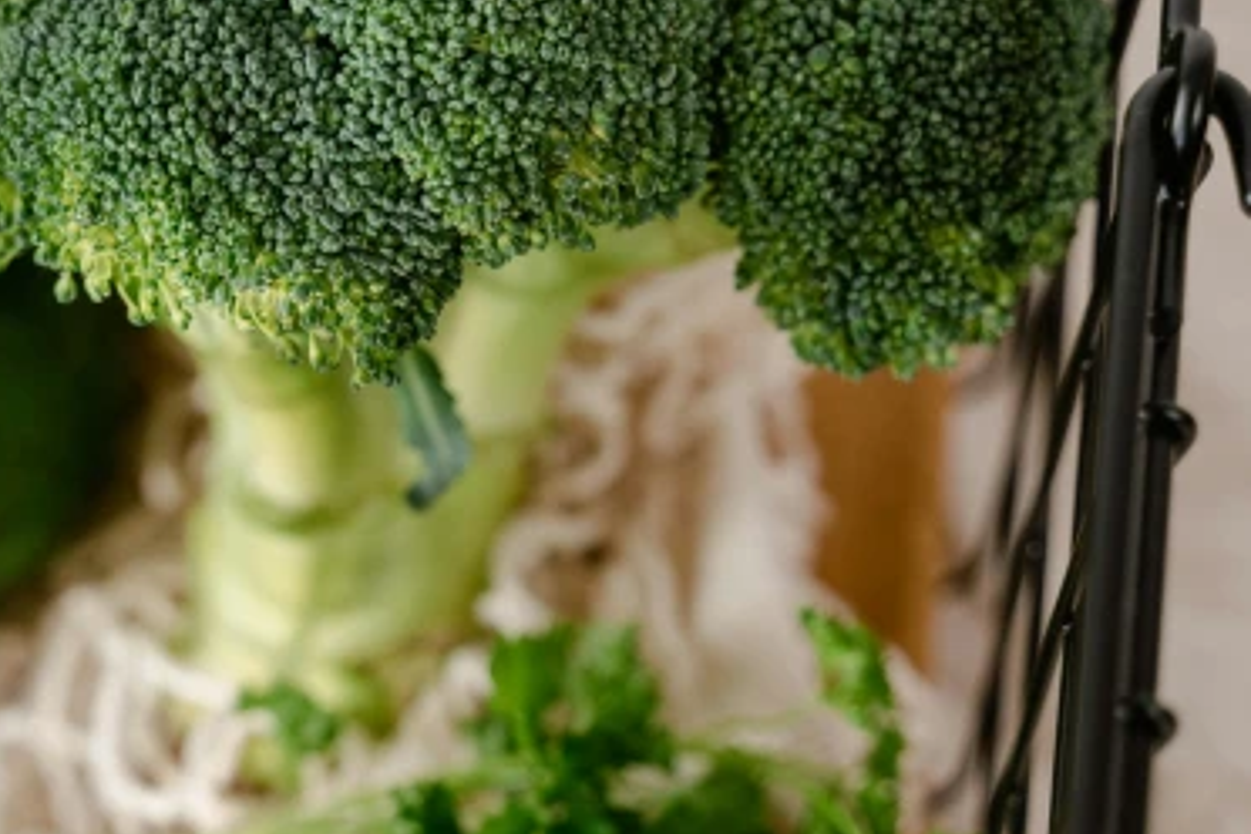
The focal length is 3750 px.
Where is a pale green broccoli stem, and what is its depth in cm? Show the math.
Pixel: (351, 472)
Edge pixels: (210, 667), (687, 210)
Size in the image = √((687 - 210)² + (667 - 210)²) = 661 px
Physical size ≈ 7.9 cm
Distance from the camera = focal length × physical size / size in the image = 3750 × 7.9 / 661 = 44.8 cm
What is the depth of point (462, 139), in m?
0.36
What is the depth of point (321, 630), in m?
0.46
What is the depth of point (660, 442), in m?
0.49
